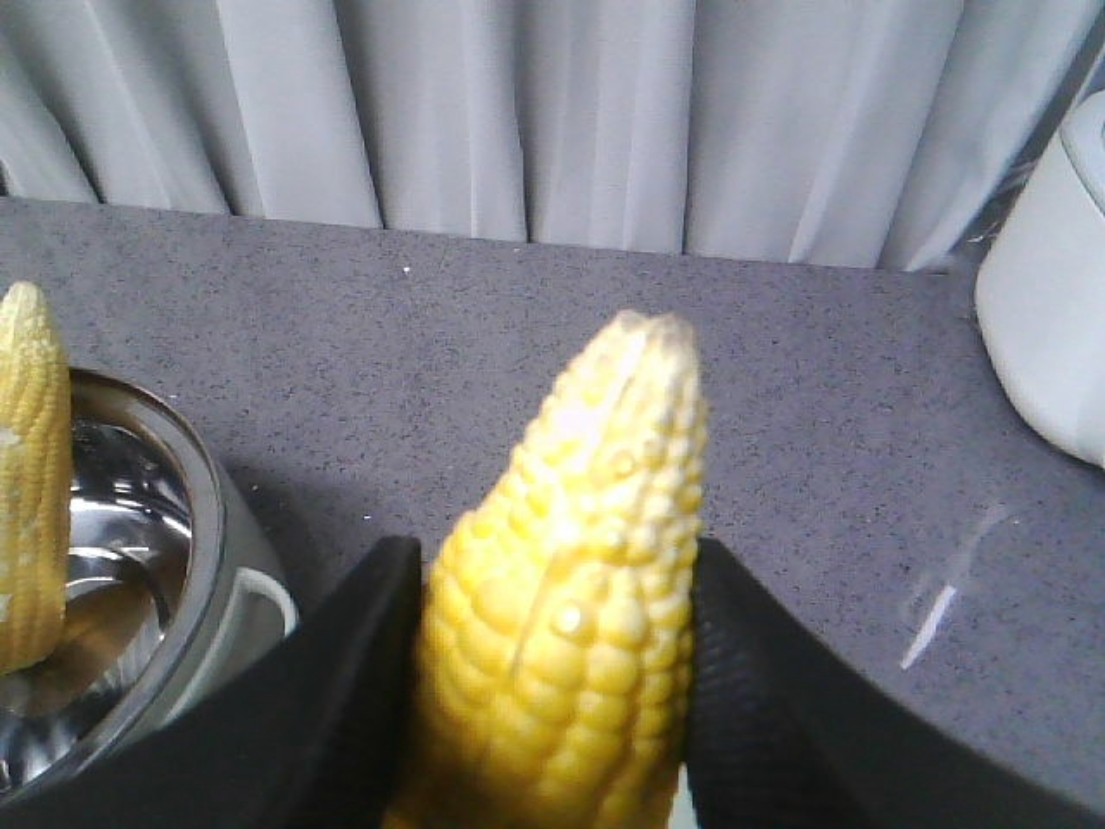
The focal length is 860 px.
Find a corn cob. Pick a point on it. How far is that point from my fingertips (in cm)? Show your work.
Where the fingertips would meet: at (553, 597), depth ≈ 12.0 cm
Corn cob: at (555, 648), depth ≈ 9.6 cm
Ahead = object depth - fingertip depth = 9.6 - 12.0 = -2.4 cm
Right of the fingertips ≈ 0.0 cm
Down from the fingertips ≈ 0.0 cm
Distance = sqrt(ahead^2 + right^2 + down^2) = sqrt((-2.4)^2 + 0.0^2 + 0.0^2) = 2.4 cm
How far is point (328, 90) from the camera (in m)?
0.626
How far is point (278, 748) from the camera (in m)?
0.068
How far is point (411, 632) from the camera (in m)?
0.106
